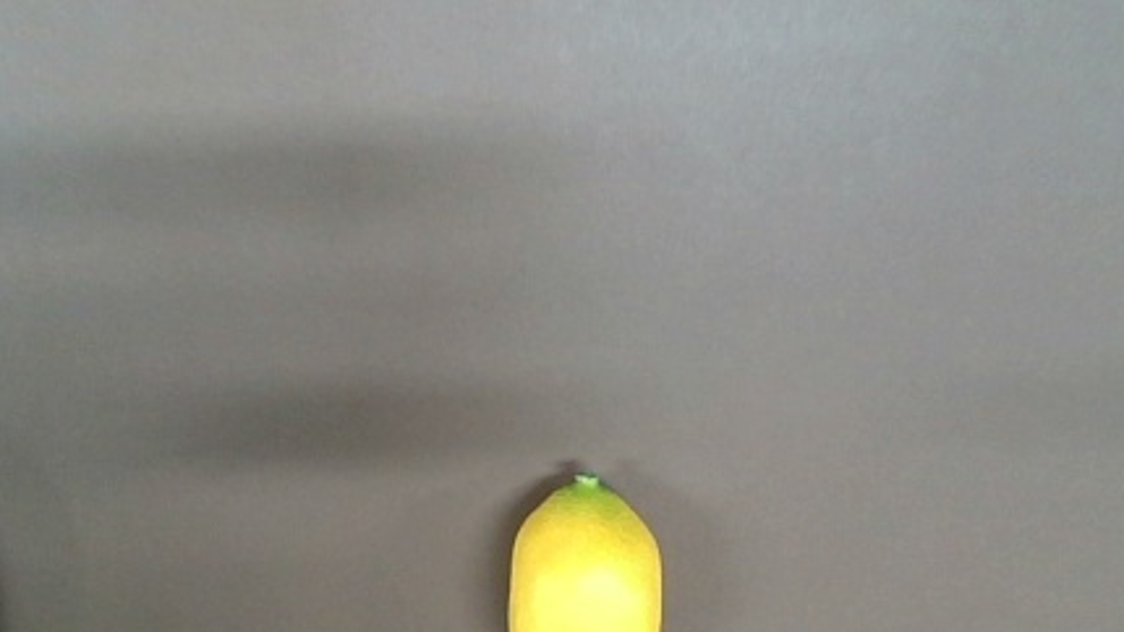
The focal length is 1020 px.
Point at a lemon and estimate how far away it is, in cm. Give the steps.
Position in the image: (586, 594)
Opposite edges: (508, 590), (662, 590)
Size in pixels = 662 − 508 = 154 px
Actual size ≈ 5.8 cm
Depth = focal length × actual size / size in pixels = 1020 × 5.8 / 154 = 38.4 cm
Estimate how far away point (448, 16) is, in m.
0.370
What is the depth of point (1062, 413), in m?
0.414
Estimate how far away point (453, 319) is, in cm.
39.9
